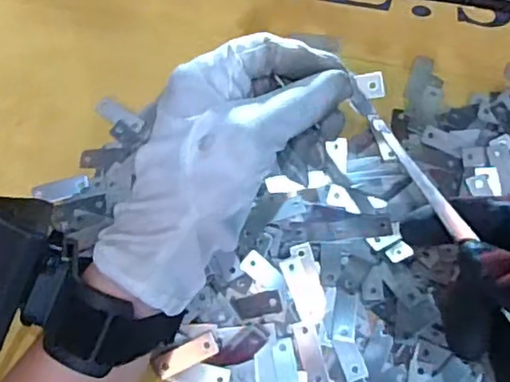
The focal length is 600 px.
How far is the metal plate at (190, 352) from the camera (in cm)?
32.5
